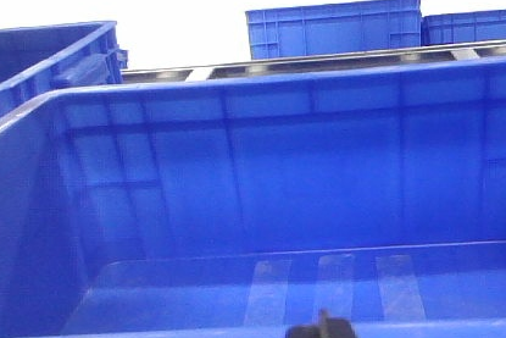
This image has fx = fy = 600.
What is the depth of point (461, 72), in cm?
46.0
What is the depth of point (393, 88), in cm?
46.6
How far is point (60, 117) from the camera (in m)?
0.477
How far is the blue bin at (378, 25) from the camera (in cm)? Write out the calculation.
Actual size: about 42.6 cm
Opposite edges: (249, 35), (419, 21)
Apparent size = sqrt((419 - 249)^2 + (35 - 21)^2) = 171 px
Depth = focal length * actual size / apparent size = 600 * 42.6 / 171 = 149.5 cm
